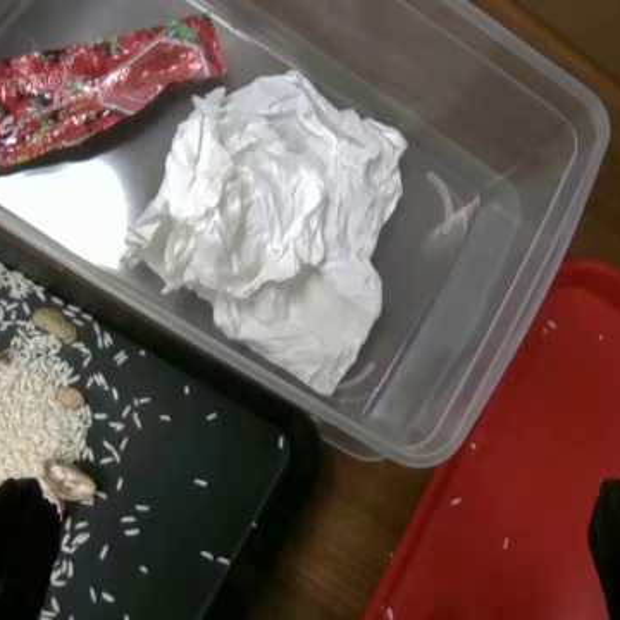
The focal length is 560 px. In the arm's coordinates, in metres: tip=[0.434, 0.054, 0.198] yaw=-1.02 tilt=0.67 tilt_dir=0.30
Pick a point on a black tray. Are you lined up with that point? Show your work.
Black tray: pixel (248, 450)
Where the gripper would land, going straight down: (243, 447)
Offset right in the image ≈ 0.003 m
Offset up in the image ≈ -0.002 m
Image right, in the arm's axes = (cos(yaw), sin(yaw)) = (cos(-1.02), sin(-1.02)) = (0.523, -0.852)
Image up, in the arm's axes = (-sin(yaw), cos(yaw)) = (0.852, 0.523)
Move = offset right · image right + offset up · image up = 0.003 · (0.523, -0.852) + (-0.002) · (0.852, 0.523) = (0.000, -0.004) m
Goal = tip + move = (0.434, 0.054) + (0.000, -0.004) = (0.434, 0.050) m
Distance to move = √(0.000² + (-0.004)²) = 0.004 m
Lined up (within 0.02 m)? 0.004 < 0.02, so yes
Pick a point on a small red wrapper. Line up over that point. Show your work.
Small red wrapper: pixel (45, 97)
Where the gripper would land, going straight down: (243, 447)
Offset right in the image ≈ -0.111 m
Offset up in the image ≈ 0.176 m
Image right, in the arm's axes = (cos(yaw), sin(yaw)) = (cos(-1.02), sin(-1.02)) = (0.523, -0.852)
Image up, in the arm's axes = (-sin(yaw), cos(yaw)) = (0.852, 0.523)
Move = offset right · image right + offset up · image up = -0.111 · (0.523, -0.852) + 0.176 · (0.852, 0.523) = (0.092, 0.187) m
Goal = tip + move = (0.434, 0.054) + (0.092, 0.187) = (0.526, 0.241) m
Distance to move = √(0.092² + 0.187²) = 0.208 m
Lined up to begin with (within 0.02 m)? 0.208 ≥ 0.02, so no
